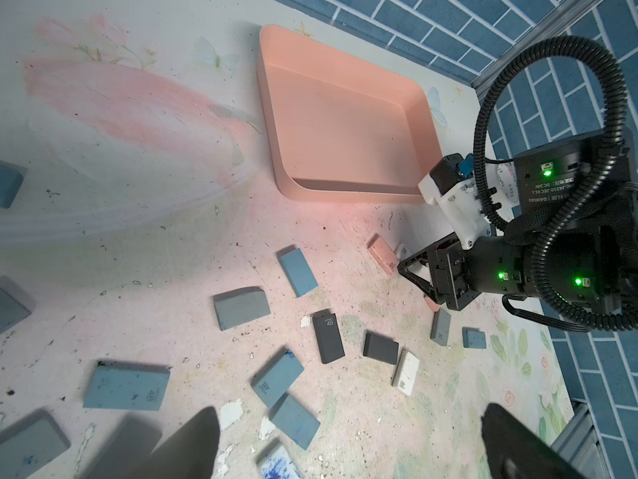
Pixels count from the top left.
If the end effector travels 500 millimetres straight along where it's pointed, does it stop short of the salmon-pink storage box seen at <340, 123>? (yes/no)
no

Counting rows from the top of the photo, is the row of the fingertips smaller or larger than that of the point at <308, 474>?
The row number is smaller for the fingertips.

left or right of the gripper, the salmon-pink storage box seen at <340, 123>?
I'd say left.

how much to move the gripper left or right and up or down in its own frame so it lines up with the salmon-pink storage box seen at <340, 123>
You'd move 14 millimetres to the left and 74 millimetres up.

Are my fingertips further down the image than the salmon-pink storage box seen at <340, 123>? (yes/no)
Yes.

